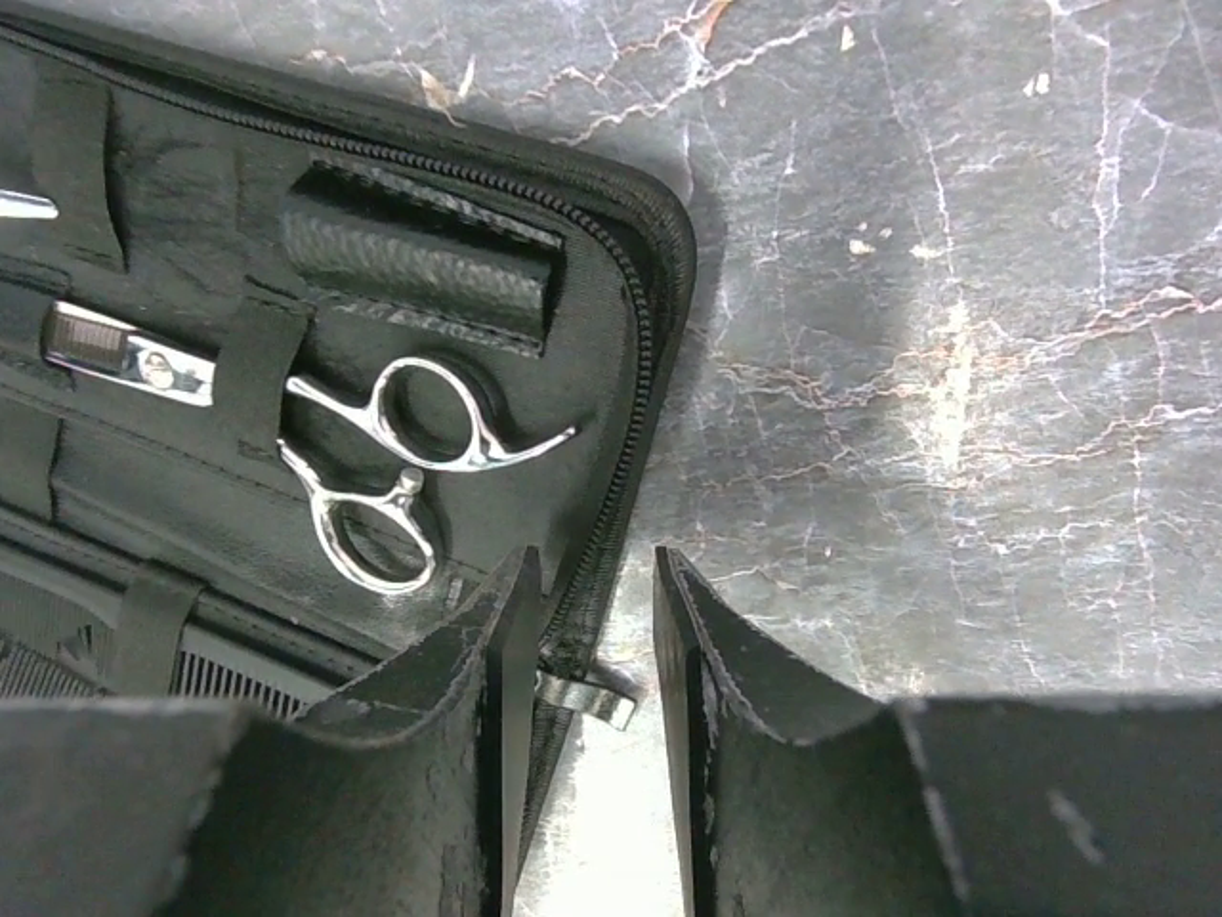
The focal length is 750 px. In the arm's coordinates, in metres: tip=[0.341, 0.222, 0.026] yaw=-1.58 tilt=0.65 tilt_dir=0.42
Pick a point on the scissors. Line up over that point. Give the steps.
Scissors: pixel (100, 344)
Spot straight below the gripper: (601, 559)
Offset right in the image ≈ -0.117 m
Offset up in the image ≈ 0.040 m
Image right, in the arm's axes = (cos(yaw), sin(yaw)) = (cos(-1.58), sin(-1.58)) = (-0.009, -1.000)
Image up, in the arm's axes = (-sin(yaw), cos(yaw)) = (1.000, -0.009)
Move = offset right × image right + offset up × image up = -0.117 × (-0.009, -1.000) + 0.040 × (1.000, -0.009) = (0.041, 0.117) m
Goal = tip + move = (0.341, 0.222) + (0.041, 0.117) = (0.382, 0.339) m
Length of the move = √(0.041² + 0.117²) = 0.124 m
Lined up to begin with (within 0.02 m)? 0.124 ≥ 0.02, so no
